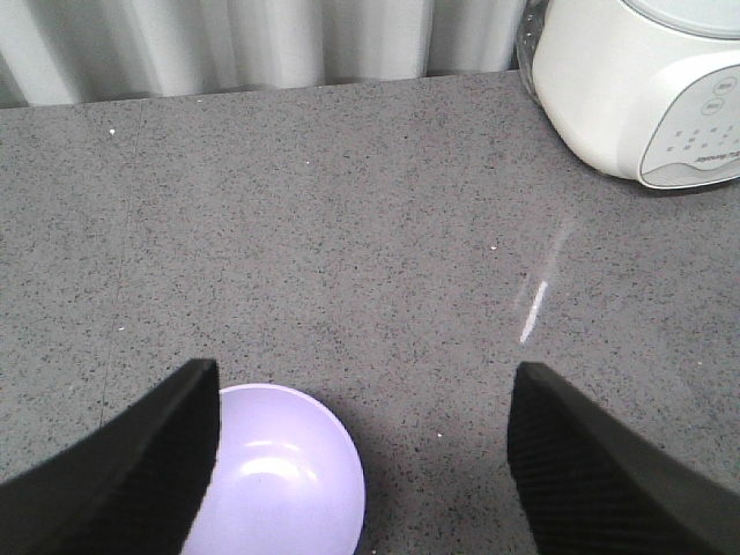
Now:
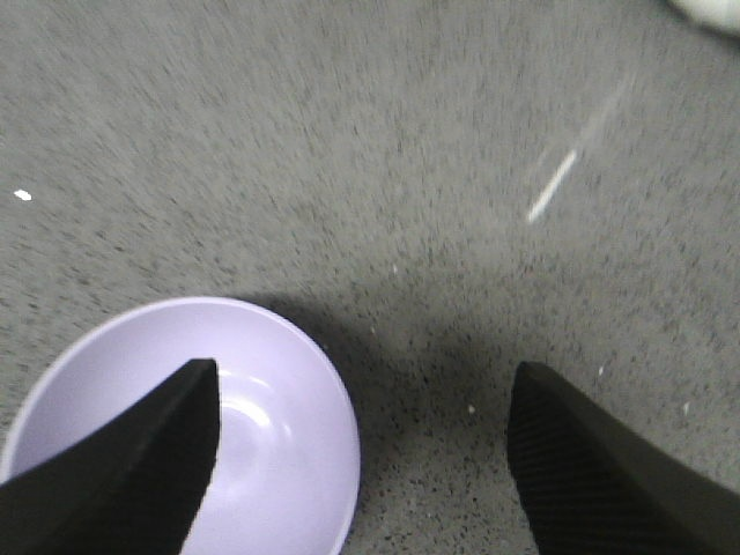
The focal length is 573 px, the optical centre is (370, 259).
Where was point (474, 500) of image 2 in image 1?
[458, 540]
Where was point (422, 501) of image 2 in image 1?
[418, 542]
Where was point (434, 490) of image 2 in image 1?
[427, 534]
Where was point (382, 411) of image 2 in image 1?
[384, 474]
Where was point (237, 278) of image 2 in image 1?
[274, 379]
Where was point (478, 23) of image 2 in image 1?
[442, 188]
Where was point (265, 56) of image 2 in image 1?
[290, 221]
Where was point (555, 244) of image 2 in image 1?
[509, 342]
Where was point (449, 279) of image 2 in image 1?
[430, 371]
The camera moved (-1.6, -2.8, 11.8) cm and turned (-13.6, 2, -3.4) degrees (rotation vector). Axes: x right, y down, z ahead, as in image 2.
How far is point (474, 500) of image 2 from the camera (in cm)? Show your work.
Same point in image 1: (458, 540)
Lens distortion: small
With the camera's turn undone = (458, 540) rotated by (13.6, -2, 3.4) degrees = (420, 389)
Shift in y = 389 − 500 = -111 px
Pixels from centre = 389 − 259 = 130 px
Depth = (focal length × move down − pixels from centre × move ahead) / shift = (573 × (-2.8) − 130 × 11.8) / (-111) = (-1604.4 − 1534) / (-111) = -3138.4 / (-111) = 28.3 cm
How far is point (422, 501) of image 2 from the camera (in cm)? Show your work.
Same point in image 1: (418, 542)
Lens distortion: small
With the camera's turn undone = (418, 542) rotated by (13.6, -2, 3.4) degrees = (383, 389)
Shift in y = 389 − 501 = -112 px
Pixels from centre = 389 − 259 = 130 px
Depth = (focal length × move down − pixels from centre × move ahead) / shift = (573 × (-2.8) − 130 × 11.8) / (-112) = (-1604.4 − 1534) / (-112) = -3138.4 / (-112) = 28.0 cm
